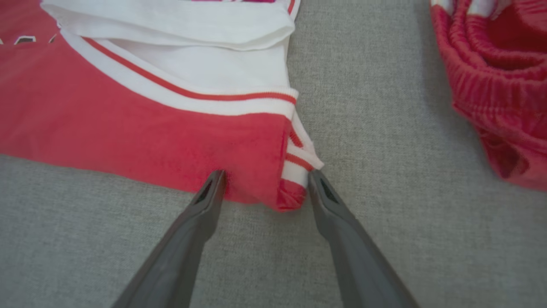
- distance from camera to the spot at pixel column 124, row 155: 4 in
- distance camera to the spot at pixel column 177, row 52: 5 in
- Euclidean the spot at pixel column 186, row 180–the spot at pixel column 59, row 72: 5 in
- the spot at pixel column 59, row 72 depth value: 5 in
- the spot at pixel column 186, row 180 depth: 4 in
